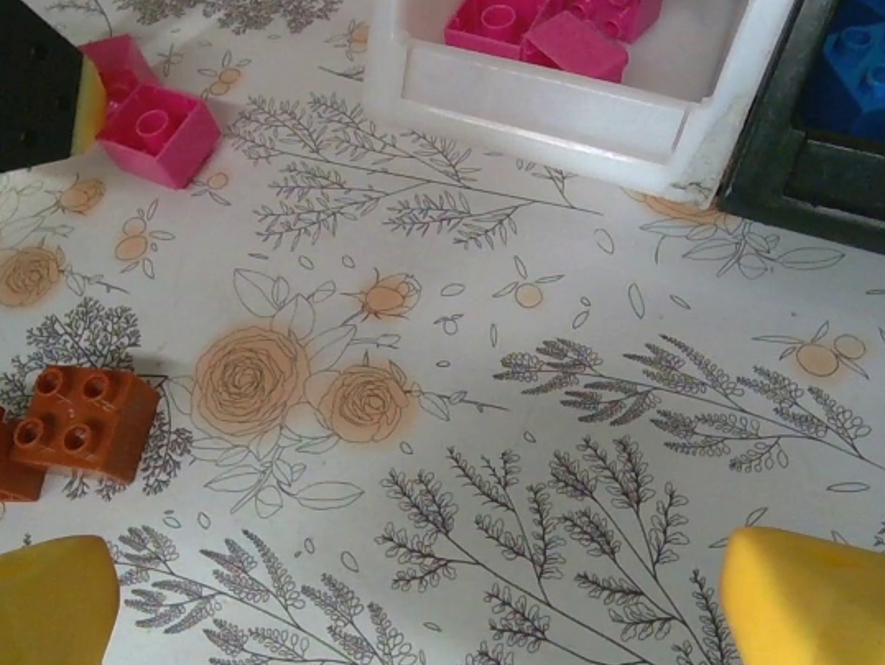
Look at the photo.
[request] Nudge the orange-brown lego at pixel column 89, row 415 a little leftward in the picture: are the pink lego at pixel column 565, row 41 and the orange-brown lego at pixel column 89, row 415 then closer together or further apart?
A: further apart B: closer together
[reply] A
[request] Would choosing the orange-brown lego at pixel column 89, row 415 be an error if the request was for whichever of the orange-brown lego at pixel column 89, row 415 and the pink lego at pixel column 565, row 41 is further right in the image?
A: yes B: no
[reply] A
